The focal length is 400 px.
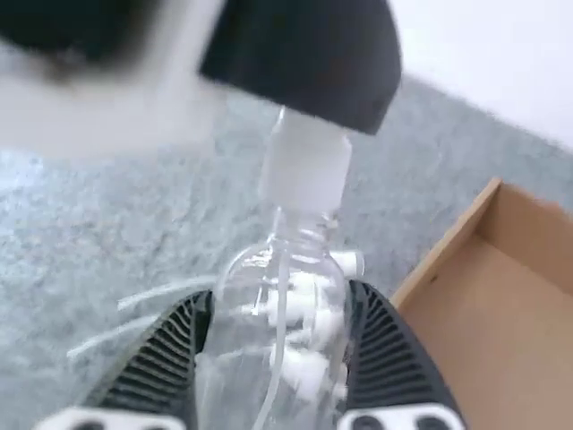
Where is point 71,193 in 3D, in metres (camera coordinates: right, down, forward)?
(-0.162, -0.016, 0.294)

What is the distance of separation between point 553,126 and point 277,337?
1.207 feet

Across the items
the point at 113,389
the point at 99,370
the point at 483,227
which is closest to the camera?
the point at 113,389

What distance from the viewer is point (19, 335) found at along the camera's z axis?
0.225 metres

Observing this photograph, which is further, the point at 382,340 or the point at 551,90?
the point at 551,90

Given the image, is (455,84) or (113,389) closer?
(113,389)

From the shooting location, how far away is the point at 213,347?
4.64 inches

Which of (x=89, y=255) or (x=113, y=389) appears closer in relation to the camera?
(x=113, y=389)

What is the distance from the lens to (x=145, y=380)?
87 millimetres

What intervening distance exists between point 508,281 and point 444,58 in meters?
0.239

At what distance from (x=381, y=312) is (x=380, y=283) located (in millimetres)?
151

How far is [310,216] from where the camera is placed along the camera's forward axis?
0.119m

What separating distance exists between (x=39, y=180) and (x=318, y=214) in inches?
10.58

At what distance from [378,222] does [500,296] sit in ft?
0.322

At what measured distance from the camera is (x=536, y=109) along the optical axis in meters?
0.373

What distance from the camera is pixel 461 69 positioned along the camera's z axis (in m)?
0.403

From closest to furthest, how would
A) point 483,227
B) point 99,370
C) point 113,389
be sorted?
point 113,389 < point 99,370 < point 483,227

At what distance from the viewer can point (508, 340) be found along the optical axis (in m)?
0.264

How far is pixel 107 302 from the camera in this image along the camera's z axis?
0.242 metres

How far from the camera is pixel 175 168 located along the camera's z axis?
0.318 m

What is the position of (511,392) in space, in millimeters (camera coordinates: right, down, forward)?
(131, 107, 244)

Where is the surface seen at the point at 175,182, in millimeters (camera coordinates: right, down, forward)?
(-91, -26, 310)

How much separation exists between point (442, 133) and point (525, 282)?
15.0 cm
